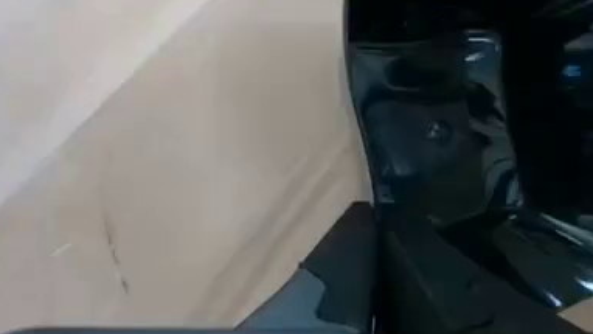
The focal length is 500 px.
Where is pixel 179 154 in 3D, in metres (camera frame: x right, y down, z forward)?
(-0.028, -0.003, 0.125)

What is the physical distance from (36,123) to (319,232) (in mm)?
72

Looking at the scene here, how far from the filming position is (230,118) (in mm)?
129

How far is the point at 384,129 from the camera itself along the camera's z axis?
13.4 cm

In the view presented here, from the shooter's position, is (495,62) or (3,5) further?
(495,62)

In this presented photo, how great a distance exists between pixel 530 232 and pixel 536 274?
0.012 metres

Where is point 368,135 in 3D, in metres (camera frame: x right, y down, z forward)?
(0.019, -0.008, 0.133)

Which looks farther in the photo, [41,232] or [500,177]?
[500,177]

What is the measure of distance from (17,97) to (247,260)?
6.5 cm

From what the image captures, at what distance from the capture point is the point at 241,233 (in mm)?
128

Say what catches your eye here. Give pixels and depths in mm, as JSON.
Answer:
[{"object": "glossy black wavy-edged plate", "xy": [503, 106], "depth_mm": 143}]

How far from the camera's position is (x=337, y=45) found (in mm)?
139

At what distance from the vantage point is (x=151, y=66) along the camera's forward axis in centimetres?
12.5

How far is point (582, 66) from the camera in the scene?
0.434 feet

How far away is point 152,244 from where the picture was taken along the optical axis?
0.122 m

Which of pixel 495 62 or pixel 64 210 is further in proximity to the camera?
pixel 495 62

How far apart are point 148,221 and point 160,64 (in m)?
0.038

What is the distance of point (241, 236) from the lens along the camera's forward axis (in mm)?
128
